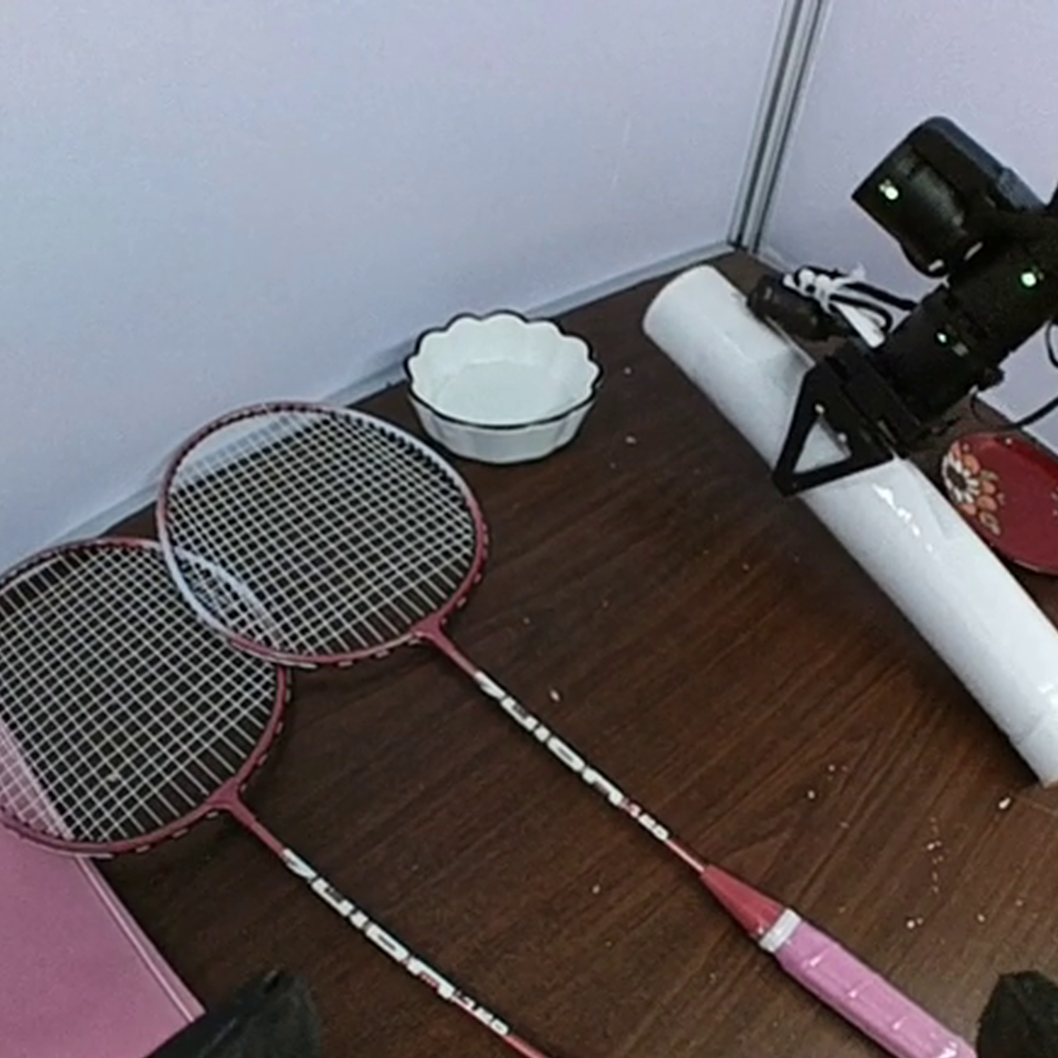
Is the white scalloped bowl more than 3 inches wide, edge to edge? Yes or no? yes
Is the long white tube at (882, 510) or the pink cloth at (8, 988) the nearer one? the pink cloth
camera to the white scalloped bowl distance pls 23.3 inches
